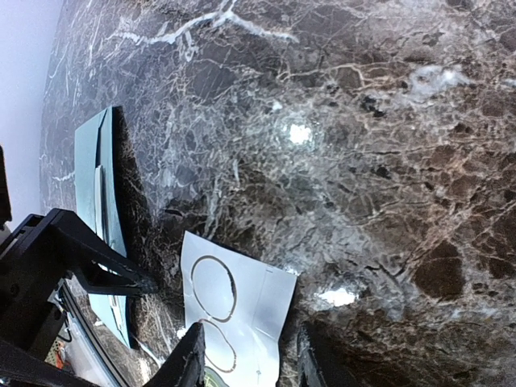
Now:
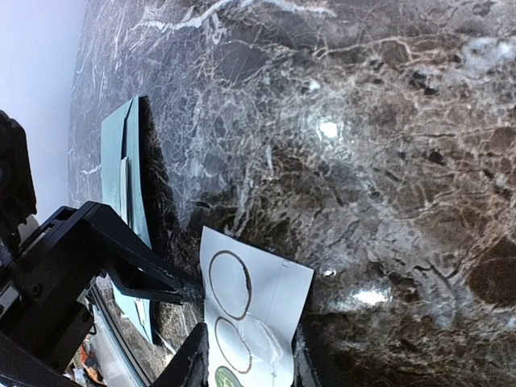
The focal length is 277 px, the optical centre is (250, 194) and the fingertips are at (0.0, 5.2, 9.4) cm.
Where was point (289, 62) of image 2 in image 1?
[255, 83]
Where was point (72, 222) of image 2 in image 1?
[41, 227]
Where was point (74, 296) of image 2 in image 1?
[46, 296]
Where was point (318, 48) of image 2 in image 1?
[281, 72]
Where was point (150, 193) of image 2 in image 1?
[124, 201]
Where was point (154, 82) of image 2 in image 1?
[128, 94]
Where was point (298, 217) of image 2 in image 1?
[262, 224]
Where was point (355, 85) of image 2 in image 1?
[312, 107]
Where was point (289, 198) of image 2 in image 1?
[253, 207]
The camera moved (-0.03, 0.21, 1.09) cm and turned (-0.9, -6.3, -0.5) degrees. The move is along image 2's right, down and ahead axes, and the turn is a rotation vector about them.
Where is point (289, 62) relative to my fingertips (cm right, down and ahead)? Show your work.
Same point in image 1: (255, 83)
Lens distortion: too large to triangulate
Depth by eye ≈ 9.1 cm
Right of the camera ≈ 1.4 cm
Down from the camera ≈ -4.7 cm
From the fingertips = (right, down, depth) - fingertips = (1.4, -4.7, 9.1) - (0.0, 5.2, 9.4) = (1.4, -9.9, -0.3) cm
Between the fingers? no
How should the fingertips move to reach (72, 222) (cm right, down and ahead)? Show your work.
Same point in image 1: (41, 227)
Lens distortion: too large to triangulate
Depth by eye ≈ 13.5 cm
Right of the camera ≈ -10.1 cm
Down from the camera ≈ 1.6 cm
From the fingertips = (right, down, depth) - fingertips = (-10.1, 1.6, 13.5) - (0.0, 5.2, 9.4) = (-10.1, -3.6, 4.1) cm
Between the fingers? no
